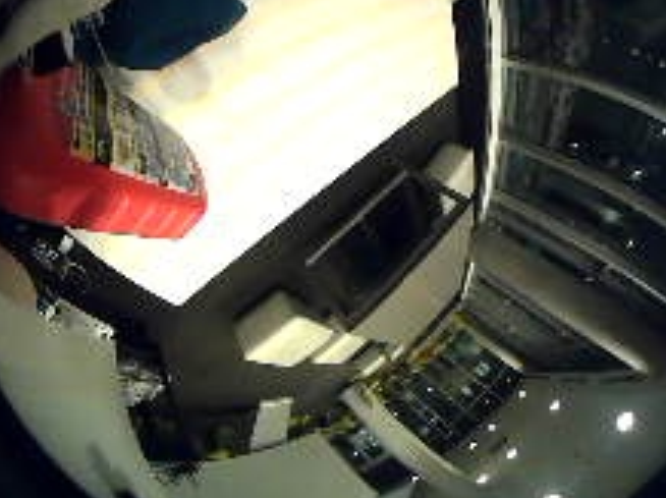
i need the depth for pixel <340, 77>
A) 0.34 meters
B) 0.22 meters
A)

i need the depth for pixel <404, 307>
A) 0.72 meters
B) 1.41 meters
B)

i need the depth for pixel <514, 340>
A) 0.58 meters
B) 1.12 meters
C) 4.21 meters
D) 2.17 meters
C)

